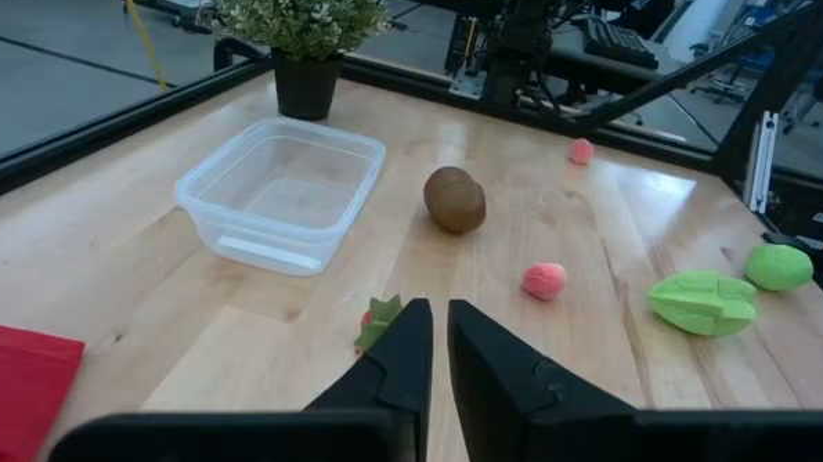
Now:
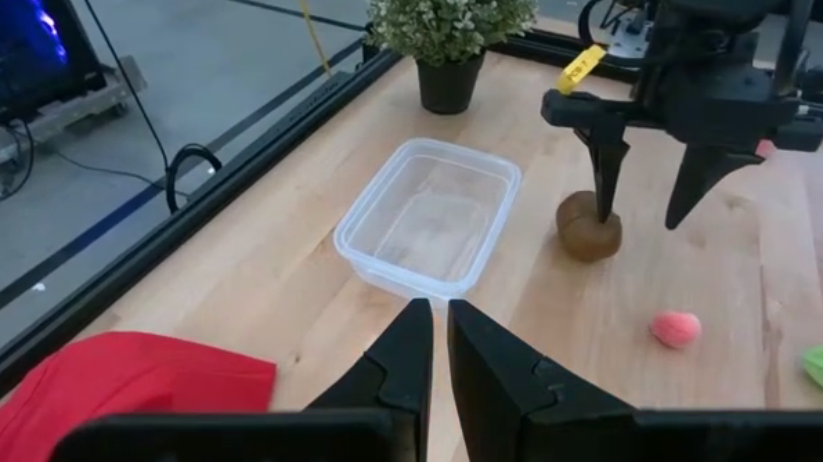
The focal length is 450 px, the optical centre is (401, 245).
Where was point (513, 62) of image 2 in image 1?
[368, 89]
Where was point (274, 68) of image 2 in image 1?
hidden
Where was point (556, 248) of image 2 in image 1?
[426, 223]
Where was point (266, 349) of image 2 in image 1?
[73, 328]
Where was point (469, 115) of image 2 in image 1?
[329, 122]
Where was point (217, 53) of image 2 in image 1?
[36, 106]
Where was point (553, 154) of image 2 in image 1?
[413, 154]
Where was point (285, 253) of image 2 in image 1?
[109, 230]
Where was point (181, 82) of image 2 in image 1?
out of view
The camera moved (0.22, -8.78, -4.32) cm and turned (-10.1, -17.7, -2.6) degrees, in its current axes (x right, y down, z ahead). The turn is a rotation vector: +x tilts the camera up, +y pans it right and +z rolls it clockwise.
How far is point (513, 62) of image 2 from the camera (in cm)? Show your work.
Match in image 1: (368, 89)
Lens distortion: small
With the camera's turn undone = (368, 89) rotated by (10.1, 17.7, 2.6) degrees = (523, -12)
Parallax in y = -12 - 62 = -74 px
Pixels from centre = -12 - 245 = -257 px
Depth = (focal length × move down - pixels from centre × move ahead) / parallax = (450 × (-8.78) - (-257) × (-4.32)) / (-74) = (-3951 - 1110.24) / (-74) = -5061.24 / (-74) = 68.4 cm
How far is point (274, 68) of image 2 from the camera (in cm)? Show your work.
Match in image 1: hidden, so can't triangulate
Estimated depth ≈ 257.4 cm
